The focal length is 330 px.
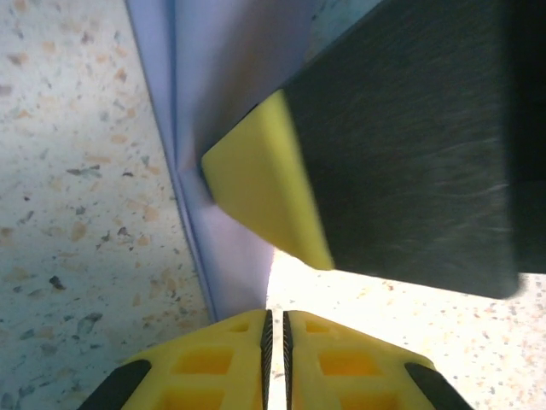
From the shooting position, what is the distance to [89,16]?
7.7 cm

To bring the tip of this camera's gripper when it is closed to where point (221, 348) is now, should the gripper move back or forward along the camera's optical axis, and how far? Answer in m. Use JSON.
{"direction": "back", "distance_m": 0.024}

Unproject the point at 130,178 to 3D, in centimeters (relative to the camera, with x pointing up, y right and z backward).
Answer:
(0.7, -3.5, -8.2)

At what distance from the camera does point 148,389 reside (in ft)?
0.179

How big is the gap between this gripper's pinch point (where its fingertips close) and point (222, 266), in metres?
0.023

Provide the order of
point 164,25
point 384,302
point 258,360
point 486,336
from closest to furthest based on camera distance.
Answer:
point 258,360 → point 164,25 → point 384,302 → point 486,336

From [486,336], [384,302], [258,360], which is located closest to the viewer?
[258,360]

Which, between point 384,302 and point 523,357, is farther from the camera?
point 523,357

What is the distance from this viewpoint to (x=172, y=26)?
0.086 metres

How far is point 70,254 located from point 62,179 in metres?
0.017

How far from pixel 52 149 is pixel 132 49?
0.101 ft

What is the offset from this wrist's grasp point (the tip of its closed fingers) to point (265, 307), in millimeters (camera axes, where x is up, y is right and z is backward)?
(3, -3, -8)

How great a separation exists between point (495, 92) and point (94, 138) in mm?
80

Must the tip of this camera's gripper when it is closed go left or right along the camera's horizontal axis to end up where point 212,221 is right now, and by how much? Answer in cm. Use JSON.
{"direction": "left", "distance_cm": 1.8}

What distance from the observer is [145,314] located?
84 millimetres

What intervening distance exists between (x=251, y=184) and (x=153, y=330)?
1.88 inches

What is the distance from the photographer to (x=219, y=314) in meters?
0.094

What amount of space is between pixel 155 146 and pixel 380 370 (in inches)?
2.81

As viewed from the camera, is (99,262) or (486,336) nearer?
(99,262)

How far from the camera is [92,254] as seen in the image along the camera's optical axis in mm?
78

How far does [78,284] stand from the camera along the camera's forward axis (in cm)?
7.7

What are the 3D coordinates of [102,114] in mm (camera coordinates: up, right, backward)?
(22, -41, -79)

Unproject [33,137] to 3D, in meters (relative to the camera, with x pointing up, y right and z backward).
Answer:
(0.015, -0.053, -0.072)

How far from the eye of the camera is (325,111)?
0.053 m

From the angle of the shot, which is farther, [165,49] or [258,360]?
[165,49]

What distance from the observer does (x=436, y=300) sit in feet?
0.464

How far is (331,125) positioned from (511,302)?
0.176m
